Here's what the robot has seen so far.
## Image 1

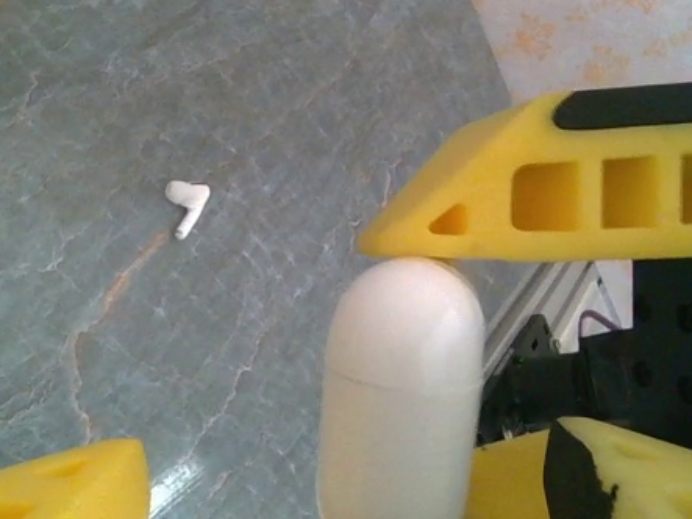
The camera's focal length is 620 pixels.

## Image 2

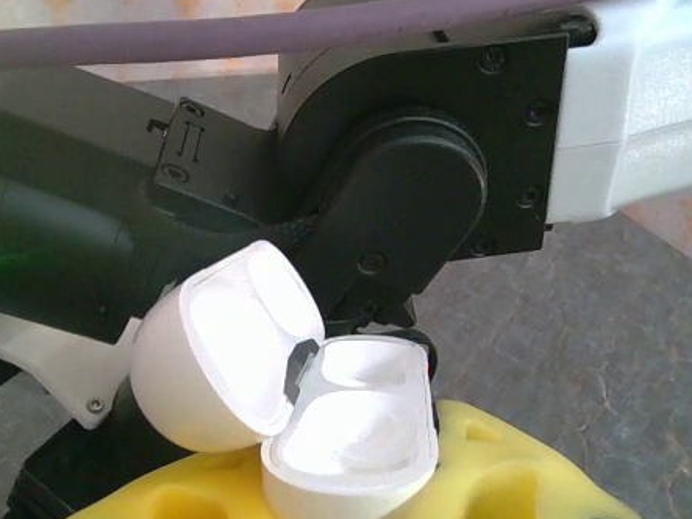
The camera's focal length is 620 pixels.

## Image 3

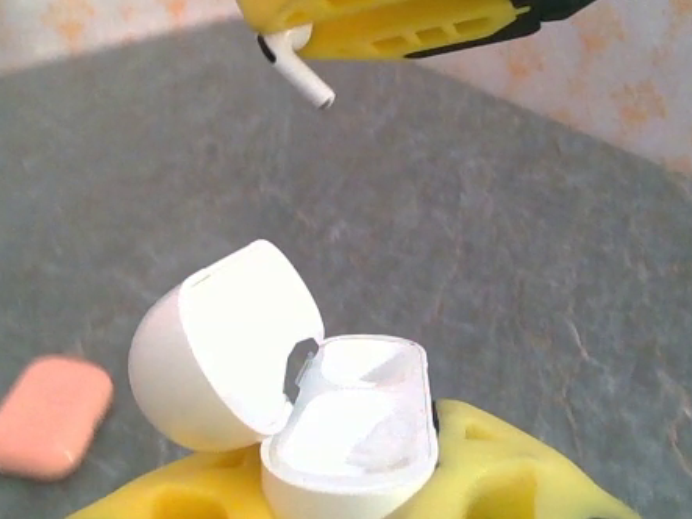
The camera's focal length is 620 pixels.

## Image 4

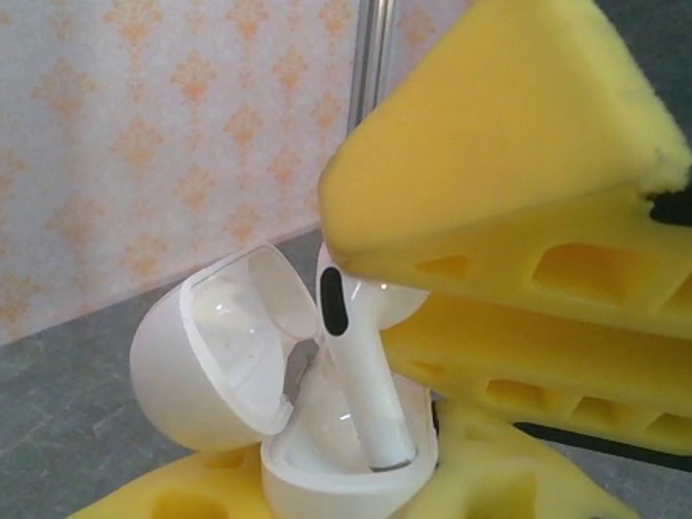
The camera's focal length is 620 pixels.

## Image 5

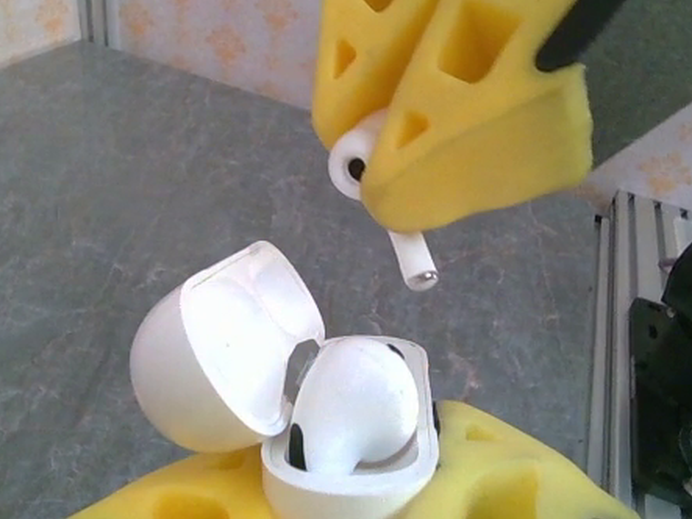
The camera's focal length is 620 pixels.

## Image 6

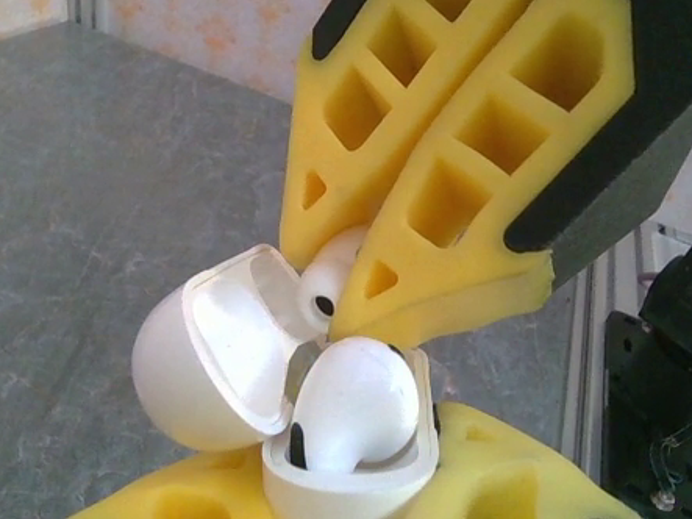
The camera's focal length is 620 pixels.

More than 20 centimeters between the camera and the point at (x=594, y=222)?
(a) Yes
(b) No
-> (b) No
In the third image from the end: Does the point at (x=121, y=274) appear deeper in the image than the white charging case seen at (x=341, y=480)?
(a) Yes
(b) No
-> (a) Yes
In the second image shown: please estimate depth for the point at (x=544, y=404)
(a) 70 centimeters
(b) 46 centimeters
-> (b) 46 centimeters
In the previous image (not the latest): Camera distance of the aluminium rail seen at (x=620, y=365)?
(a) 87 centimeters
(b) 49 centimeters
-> (b) 49 centimeters
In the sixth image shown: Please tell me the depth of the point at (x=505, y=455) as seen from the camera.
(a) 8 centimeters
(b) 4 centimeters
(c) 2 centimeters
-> (a) 8 centimeters
